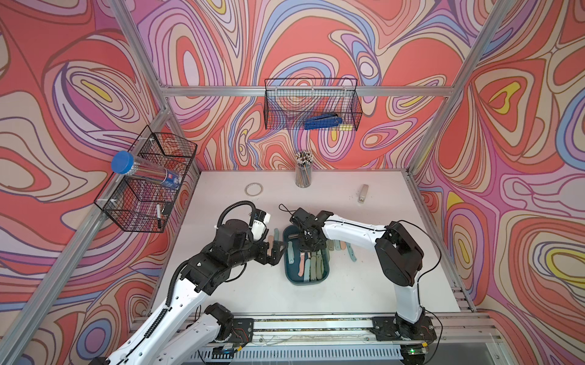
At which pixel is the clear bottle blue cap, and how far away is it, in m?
(123, 162), 0.633 m
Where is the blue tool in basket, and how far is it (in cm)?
(331, 120), 92.2 cm
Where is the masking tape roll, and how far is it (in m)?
(253, 189), 1.151 m
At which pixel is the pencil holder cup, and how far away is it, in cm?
(303, 159), 101.8 cm
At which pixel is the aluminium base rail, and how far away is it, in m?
(277, 330), 0.759 m
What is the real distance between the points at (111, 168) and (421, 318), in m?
0.993
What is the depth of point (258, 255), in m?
0.623
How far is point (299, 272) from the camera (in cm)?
86.7
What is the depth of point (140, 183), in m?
0.688
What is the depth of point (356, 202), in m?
1.096
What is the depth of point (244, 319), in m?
0.765
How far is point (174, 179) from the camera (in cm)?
77.7
